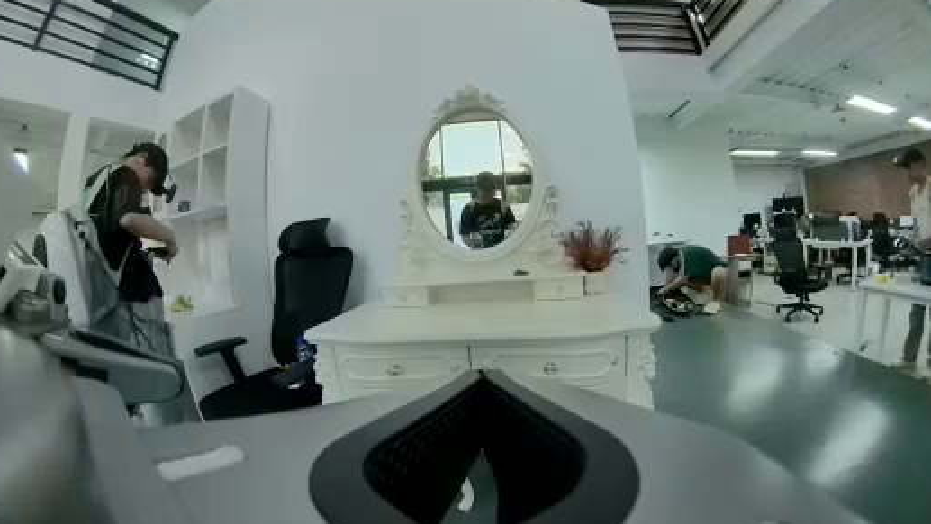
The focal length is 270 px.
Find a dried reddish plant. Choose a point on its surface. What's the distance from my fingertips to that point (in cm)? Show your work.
Where the fingertips would meet: pixel (475, 370), depth ≈ 10.7 cm
Dried reddish plant: pixel (591, 247), depth ≈ 95.2 cm
Forward = object depth − fingertip depth = 95.2 − 10.7 = 84.5 cm
Right of the fingertips ≈ 36.7 cm
Down from the fingertips ≈ -3.5 cm
Straight-line distance = √(forward² + right² + down²) = √(84.5² + 36.7² + (-3.5)²) = 92.2 cm
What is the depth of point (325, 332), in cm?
69.7
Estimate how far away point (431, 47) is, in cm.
107.9
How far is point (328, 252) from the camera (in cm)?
112.0
